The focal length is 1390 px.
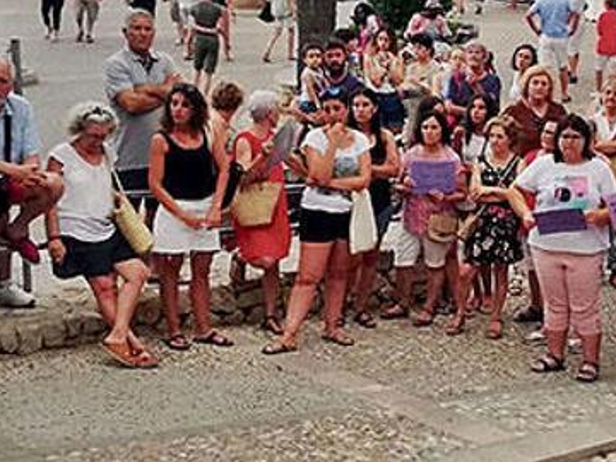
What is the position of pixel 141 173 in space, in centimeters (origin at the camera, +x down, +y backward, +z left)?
(-38, -912, 109)

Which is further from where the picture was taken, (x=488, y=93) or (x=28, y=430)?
(x=488, y=93)

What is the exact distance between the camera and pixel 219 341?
8.49 m

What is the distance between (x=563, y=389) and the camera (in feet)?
26.5

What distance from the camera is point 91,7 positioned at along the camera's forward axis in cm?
2292

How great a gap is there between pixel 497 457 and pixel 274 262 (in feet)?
7.89

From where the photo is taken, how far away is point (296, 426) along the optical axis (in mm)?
7141

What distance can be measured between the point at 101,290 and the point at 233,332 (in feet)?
4.06

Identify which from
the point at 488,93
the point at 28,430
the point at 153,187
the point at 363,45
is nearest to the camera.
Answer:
the point at 28,430

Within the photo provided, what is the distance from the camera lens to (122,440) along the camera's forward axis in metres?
6.78

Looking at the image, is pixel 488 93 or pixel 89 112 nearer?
pixel 89 112

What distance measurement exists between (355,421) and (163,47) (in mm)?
16120

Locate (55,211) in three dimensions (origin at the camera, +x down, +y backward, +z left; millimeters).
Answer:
(-110, -7652, 1380)

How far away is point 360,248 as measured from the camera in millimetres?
8795

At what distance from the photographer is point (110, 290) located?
7.99 m

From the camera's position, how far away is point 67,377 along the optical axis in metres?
7.70

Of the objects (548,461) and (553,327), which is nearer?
(548,461)

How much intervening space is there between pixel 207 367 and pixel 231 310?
104cm

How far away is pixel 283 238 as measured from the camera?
864 cm

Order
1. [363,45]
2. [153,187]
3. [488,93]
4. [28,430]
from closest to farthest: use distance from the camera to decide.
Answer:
[28,430], [153,187], [488,93], [363,45]

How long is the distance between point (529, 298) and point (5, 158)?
385cm

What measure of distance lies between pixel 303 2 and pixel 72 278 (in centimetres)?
800

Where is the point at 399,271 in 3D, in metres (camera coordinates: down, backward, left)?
(0.27, -9.37, -0.62)
